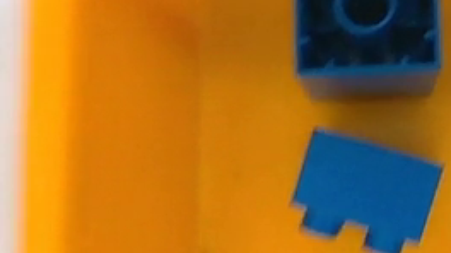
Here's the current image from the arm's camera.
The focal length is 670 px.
With the camera held level facing north, which way from centre lies the tilted blue brick at column 364, row 192, east or west?
East.
Seen through the front of a slide of this image, which side holds the tilted blue brick at column 364, row 192, left or right?
Right.
